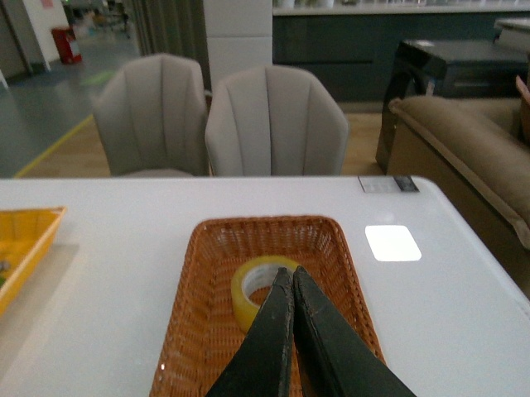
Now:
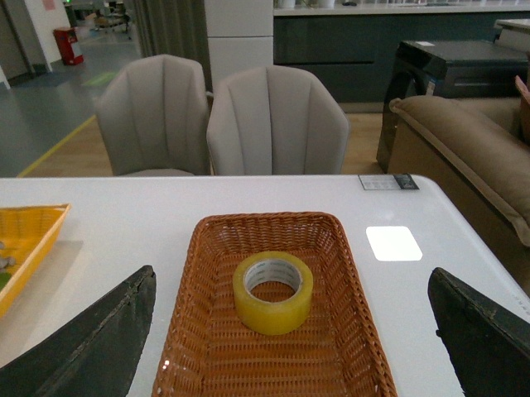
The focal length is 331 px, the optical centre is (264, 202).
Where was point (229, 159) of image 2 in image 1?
[228, 159]
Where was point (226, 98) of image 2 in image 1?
[225, 98]
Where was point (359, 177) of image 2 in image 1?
[359, 179]
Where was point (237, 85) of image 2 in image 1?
[236, 85]
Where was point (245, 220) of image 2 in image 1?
[244, 224]
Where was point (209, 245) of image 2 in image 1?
[207, 249]
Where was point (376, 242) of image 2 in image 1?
[375, 243]
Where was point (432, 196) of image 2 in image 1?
[432, 198]
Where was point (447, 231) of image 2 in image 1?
[448, 234]
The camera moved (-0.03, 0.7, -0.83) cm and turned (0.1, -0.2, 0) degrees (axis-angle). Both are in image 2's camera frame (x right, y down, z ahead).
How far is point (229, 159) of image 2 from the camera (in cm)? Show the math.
In image 1: (228, 159)
Lens distortion: small
Corrected for the turn = (228, 159) rotated by (-0.1, 0.2, 0) degrees = (229, 160)
Disparity in y = 160 - 159 = 1 px, too small to triangulate
Depth by eye: about 109.8 cm
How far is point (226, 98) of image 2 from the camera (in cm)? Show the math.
In image 1: (225, 98)
Lens distortion: small
Corrected for the turn = (225, 98) rotated by (-0.1, 0.2, 0) degrees = (226, 99)
Disparity in y = 99 - 98 = 1 px, too small to triangulate
Depth by eye: about 107.8 cm
